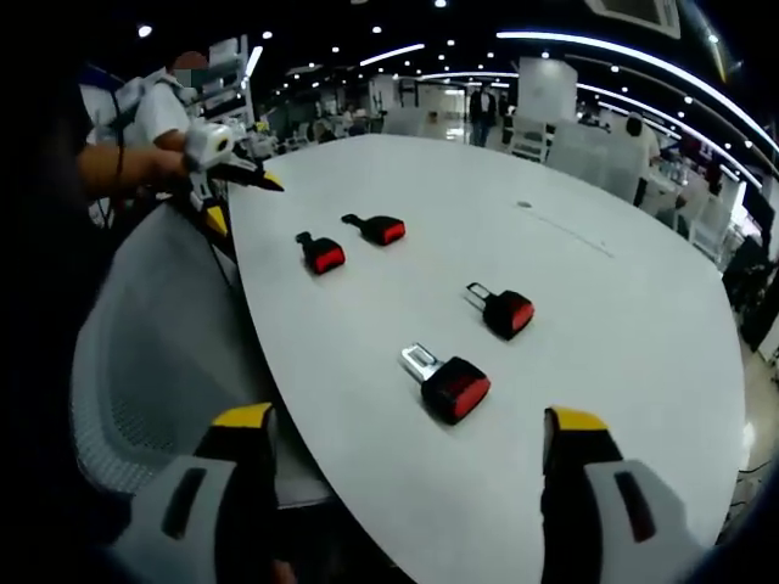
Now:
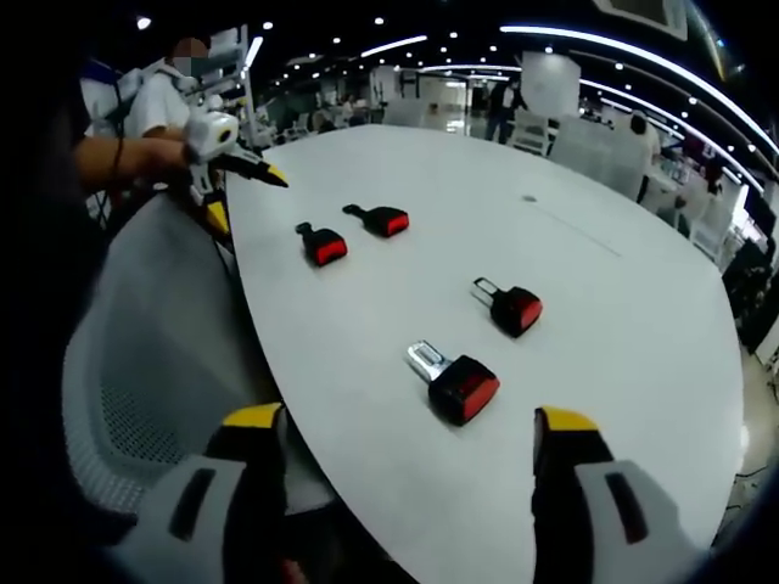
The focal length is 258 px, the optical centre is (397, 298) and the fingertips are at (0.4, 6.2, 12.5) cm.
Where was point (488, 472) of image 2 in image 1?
[481, 470]
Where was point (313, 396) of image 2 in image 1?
[311, 397]
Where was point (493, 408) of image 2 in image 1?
[485, 407]
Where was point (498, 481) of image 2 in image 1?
[491, 479]
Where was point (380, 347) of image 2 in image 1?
[375, 351]
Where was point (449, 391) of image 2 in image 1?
[442, 391]
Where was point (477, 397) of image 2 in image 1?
[468, 396]
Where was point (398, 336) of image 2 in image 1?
[392, 340]
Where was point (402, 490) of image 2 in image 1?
[396, 488]
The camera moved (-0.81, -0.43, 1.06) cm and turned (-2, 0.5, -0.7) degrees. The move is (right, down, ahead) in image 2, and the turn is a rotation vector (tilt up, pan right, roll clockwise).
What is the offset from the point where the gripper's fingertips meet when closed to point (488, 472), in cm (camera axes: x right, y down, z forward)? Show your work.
In image 1: (481, 470)
Lens distortion: too large to triangulate
Depth ≈ 16.3 cm
Right of the camera ≈ 7.3 cm
Down from the camera ≈ 14.1 cm
From the fingertips = (right, down, depth) − fingertips = (7.3, 14.1, 16.3) − (0.4, 6.2, 12.5) = (6.9, 7.9, 3.8) cm
Would the fingertips close on that exact spot? no
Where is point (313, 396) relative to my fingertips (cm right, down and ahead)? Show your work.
In image 1: (311, 397)
Lens distortion: too large to triangulate
Depth ≈ 22.0 cm
Right of the camera ≈ -7.9 cm
Down from the camera ≈ 9.2 cm
From the fingertips = (right, down, depth) − fingertips = (-7.9, 9.2, 22.0) − (0.4, 6.2, 12.5) = (-8.3, 3.0, 9.5) cm
Would the fingertips close on that exact spot? no
